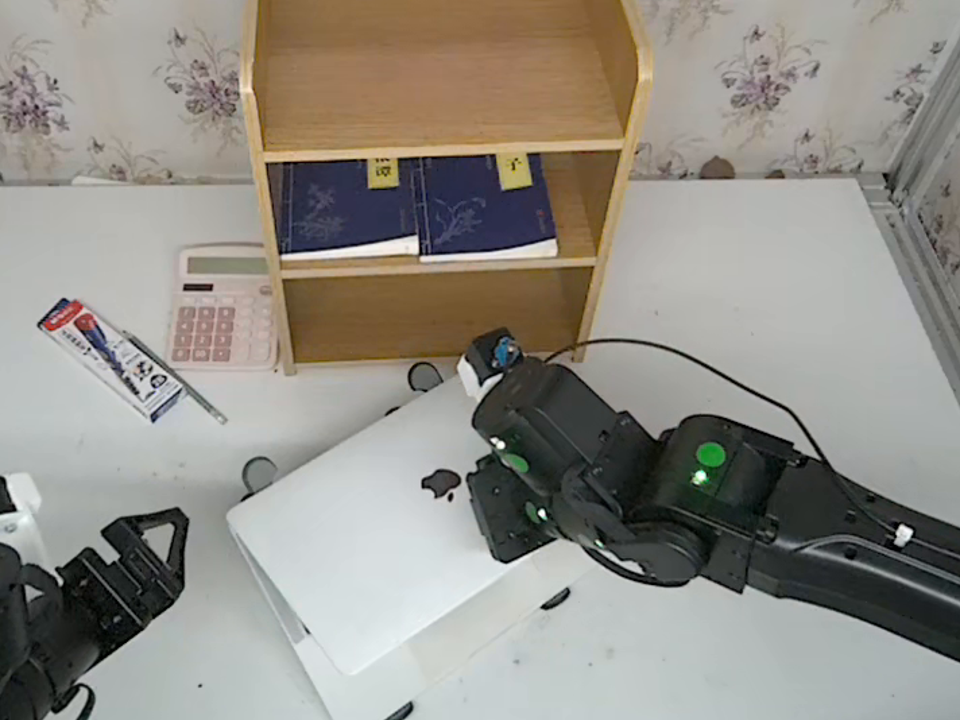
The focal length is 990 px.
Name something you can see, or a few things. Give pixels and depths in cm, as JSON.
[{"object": "wooden shelf unit", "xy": [504, 30], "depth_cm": 91.5}]
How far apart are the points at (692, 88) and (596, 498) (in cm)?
76.2
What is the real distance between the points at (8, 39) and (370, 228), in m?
0.508
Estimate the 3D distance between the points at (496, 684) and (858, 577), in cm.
45.3
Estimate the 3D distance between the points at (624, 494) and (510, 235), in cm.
41.0
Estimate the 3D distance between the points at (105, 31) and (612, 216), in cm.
61.2
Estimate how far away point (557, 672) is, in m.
0.860
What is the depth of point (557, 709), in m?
0.846
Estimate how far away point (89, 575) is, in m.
0.633
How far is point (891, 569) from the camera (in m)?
0.469
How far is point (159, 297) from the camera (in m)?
1.112
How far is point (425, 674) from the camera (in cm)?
83.6
